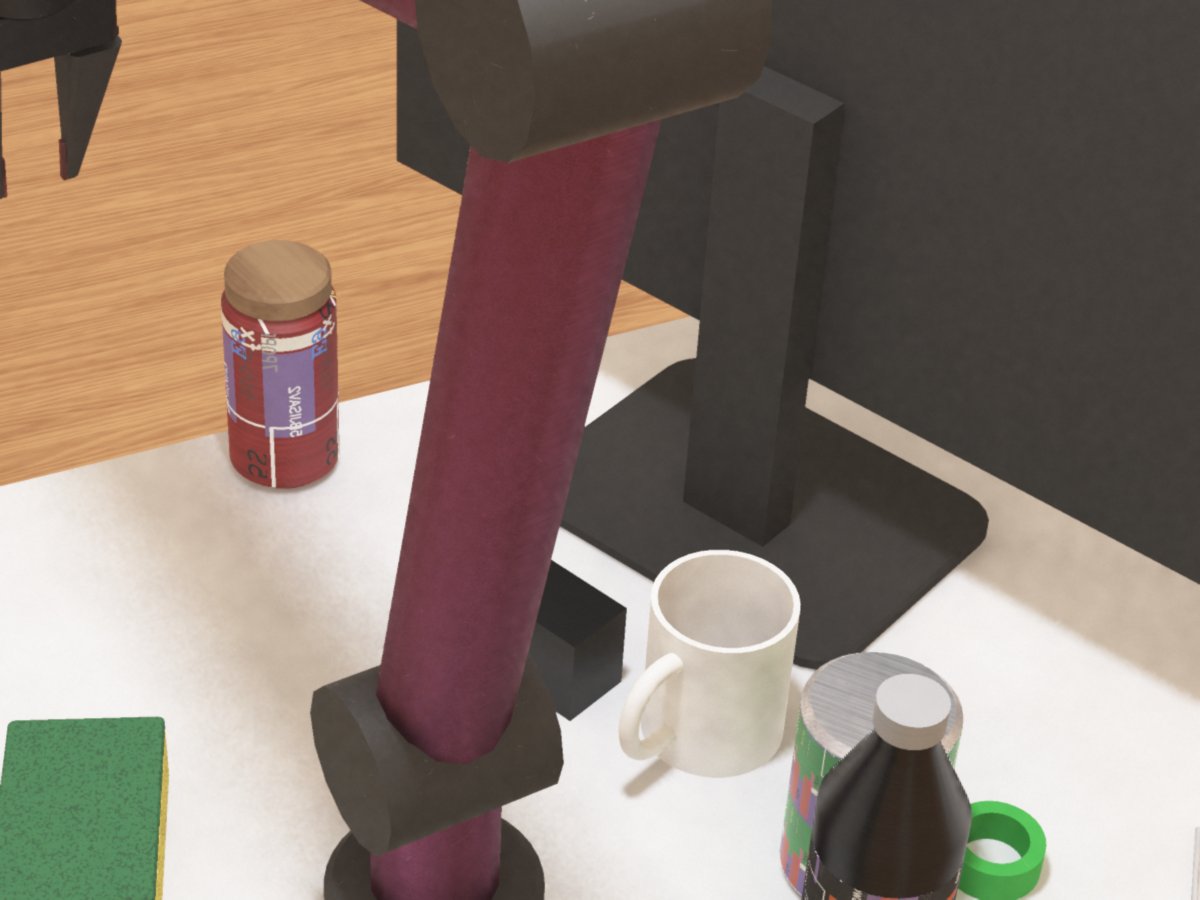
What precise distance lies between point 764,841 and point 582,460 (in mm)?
283

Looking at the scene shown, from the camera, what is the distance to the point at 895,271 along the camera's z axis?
50.26 inches

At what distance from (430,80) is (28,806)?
0.472m

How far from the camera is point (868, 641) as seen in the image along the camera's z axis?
1.355 meters

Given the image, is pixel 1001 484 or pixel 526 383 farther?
pixel 1001 484

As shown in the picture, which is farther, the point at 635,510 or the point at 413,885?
the point at 635,510

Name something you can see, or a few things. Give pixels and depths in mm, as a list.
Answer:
- monitor [911, 287]: 1275 mm

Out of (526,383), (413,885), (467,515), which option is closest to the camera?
(526,383)

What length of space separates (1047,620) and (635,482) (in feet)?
0.777

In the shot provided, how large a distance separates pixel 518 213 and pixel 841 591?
587 mm

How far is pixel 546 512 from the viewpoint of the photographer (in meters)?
0.962

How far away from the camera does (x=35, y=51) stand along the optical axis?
52.81 inches

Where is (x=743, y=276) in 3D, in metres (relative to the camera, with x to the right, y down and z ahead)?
(0.072, -0.087, 1.309)

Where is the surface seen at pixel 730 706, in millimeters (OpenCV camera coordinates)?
(63, 124, 1252)

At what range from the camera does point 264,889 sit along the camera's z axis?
121.5 centimetres

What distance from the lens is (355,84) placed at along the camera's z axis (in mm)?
2941

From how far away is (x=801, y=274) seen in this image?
4.231ft

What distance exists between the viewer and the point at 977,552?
4.664 ft
